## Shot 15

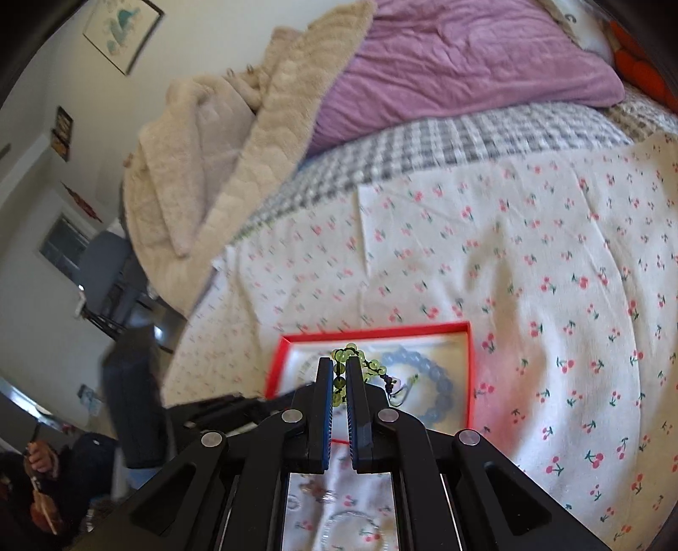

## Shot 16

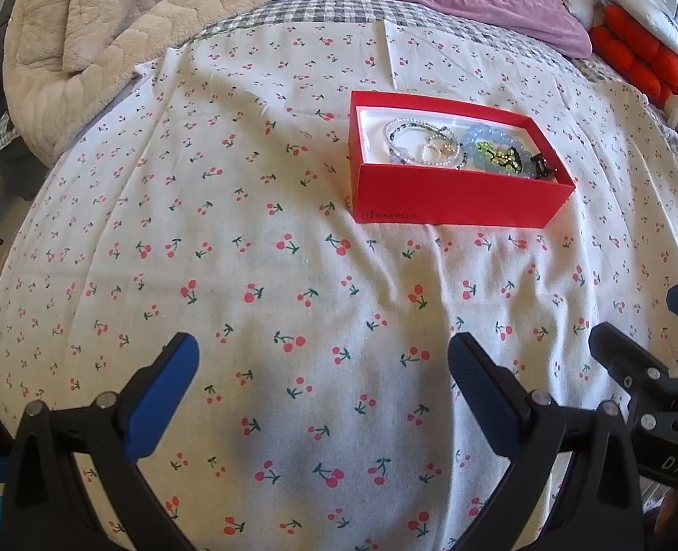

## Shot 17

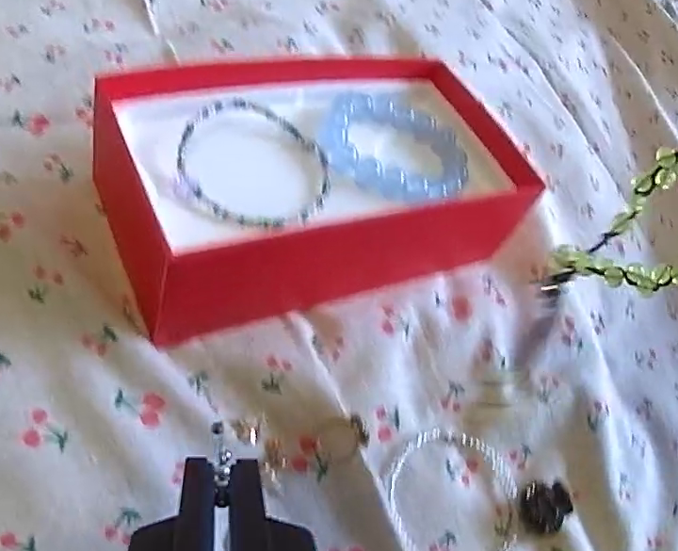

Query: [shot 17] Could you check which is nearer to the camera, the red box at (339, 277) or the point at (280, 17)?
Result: The red box at (339, 277)
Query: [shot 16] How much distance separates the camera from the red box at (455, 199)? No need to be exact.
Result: Approximately 19cm
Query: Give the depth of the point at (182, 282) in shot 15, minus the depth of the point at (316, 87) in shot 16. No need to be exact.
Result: 35cm
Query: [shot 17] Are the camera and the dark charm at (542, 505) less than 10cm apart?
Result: Nope
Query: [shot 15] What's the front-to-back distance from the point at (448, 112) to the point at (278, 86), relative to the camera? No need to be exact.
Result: Approximately 10cm
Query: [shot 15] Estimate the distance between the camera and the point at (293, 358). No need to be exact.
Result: Approximately 25cm
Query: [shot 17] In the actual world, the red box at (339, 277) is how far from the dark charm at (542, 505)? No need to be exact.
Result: Approximately 13cm
